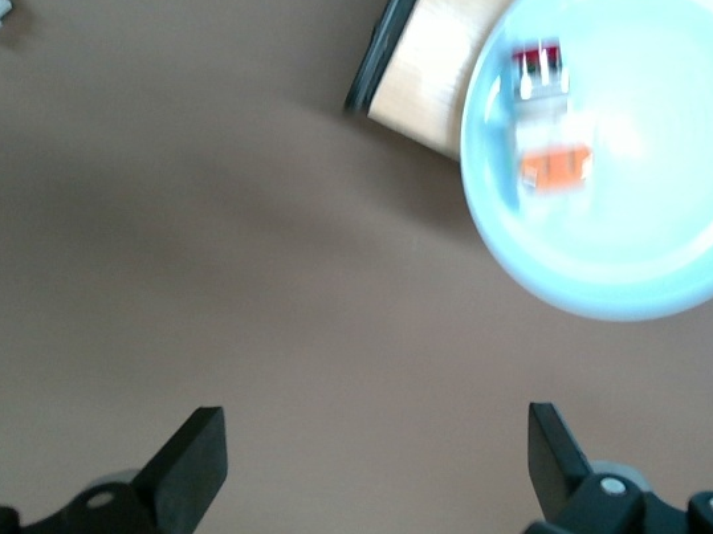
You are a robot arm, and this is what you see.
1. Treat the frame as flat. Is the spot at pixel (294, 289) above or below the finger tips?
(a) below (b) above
b
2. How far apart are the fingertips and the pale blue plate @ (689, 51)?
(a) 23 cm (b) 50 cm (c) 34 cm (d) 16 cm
a
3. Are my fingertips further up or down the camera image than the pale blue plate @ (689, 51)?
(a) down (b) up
a
